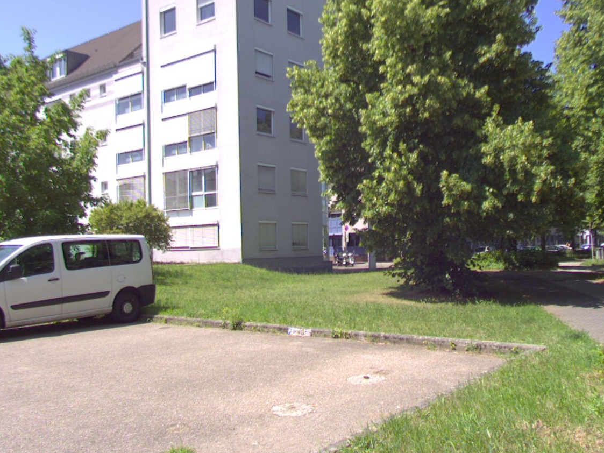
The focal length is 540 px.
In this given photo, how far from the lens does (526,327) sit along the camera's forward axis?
330 inches

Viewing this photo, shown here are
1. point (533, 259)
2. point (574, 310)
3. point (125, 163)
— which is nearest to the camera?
point (574, 310)

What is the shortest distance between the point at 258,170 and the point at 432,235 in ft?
56.9

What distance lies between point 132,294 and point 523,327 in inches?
319

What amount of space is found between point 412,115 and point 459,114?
1163 mm

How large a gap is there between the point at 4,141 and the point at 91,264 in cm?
813

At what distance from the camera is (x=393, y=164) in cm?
1271

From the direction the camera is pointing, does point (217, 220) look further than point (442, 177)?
Yes

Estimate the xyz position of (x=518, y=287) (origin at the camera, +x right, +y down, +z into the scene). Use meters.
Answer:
(7.09, 1.93, 17.38)

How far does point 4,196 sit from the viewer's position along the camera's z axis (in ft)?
57.1

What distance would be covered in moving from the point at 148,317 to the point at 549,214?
943 cm

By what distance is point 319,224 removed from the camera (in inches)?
1284

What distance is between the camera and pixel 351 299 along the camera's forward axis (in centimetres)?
1407

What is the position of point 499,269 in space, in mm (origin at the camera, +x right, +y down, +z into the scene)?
(10257, 2148, 27695)

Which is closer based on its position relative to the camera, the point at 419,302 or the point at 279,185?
the point at 419,302

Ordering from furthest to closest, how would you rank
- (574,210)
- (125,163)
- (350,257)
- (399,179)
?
(350,257), (125,163), (574,210), (399,179)

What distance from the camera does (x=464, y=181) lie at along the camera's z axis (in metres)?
12.4

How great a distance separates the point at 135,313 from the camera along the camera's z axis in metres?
12.1

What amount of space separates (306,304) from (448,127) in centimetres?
540

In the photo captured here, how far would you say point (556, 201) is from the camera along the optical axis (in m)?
13.4

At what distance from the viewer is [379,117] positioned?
42.6ft

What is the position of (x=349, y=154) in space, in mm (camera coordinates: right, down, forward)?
(1332, -1968, 15045)

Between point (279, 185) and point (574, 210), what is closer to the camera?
point (574, 210)
